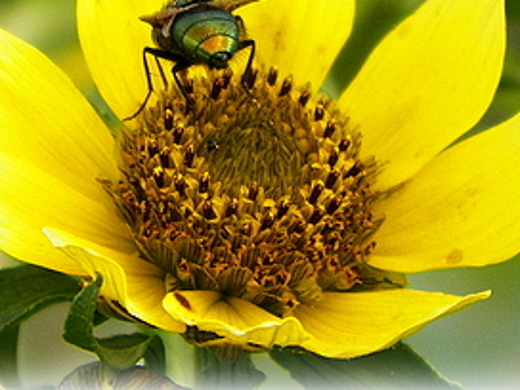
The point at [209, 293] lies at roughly 103mm from the camera.
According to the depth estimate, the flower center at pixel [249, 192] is 106mm from the camera.
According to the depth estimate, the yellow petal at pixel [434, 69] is 111mm from the camera.
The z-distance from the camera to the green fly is 105mm.
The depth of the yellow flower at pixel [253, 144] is 108mm.
